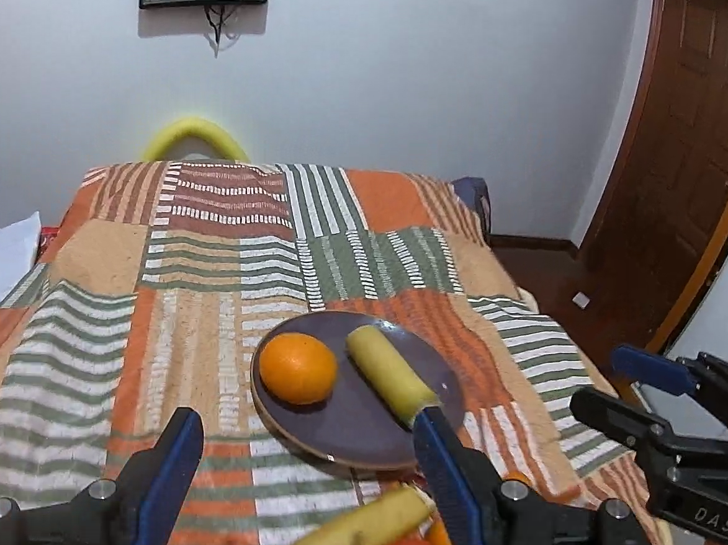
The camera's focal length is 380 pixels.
versus the big orange at (296, 367), the striped patchwork cloth at (169, 270) in camera depth: farther
To be in the horizontal centre of the wrist-camera image, the striped patchwork cloth at (169, 270) would need to be nudged to the right.
The round purple plate at (352, 429) sits, compared with the striped patchwork cloth at (169, 270), to the right in the photo.
The vertical direction in the picture that takes the striped patchwork cloth at (169, 270) to the round purple plate at (352, 429) is down.
In image terms, the vertical direction the big orange at (296, 367) must move to reach the striped patchwork cloth at (169, 270) is up.
Moving the striped patchwork cloth at (169, 270) over to the big orange at (296, 367) requires a horizontal shift in the frame to the right.
